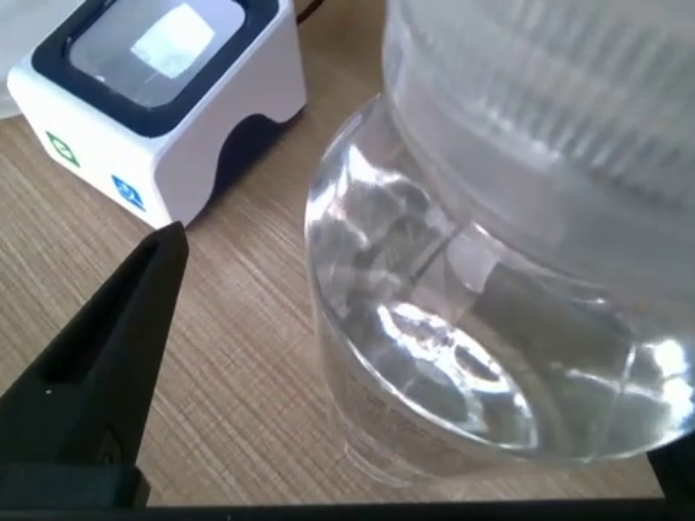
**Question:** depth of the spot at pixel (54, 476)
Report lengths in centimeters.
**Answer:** Approx. 5.9 cm.

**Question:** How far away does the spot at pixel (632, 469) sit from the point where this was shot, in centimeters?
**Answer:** Approx. 18.8 cm.

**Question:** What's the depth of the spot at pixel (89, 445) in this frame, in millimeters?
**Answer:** Approx. 69 mm.

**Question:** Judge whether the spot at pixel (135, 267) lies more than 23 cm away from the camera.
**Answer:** No.

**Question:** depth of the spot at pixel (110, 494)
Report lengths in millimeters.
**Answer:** Approx. 59 mm.

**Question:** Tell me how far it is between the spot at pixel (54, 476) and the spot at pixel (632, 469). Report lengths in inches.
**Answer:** Approx. 8.1 in.

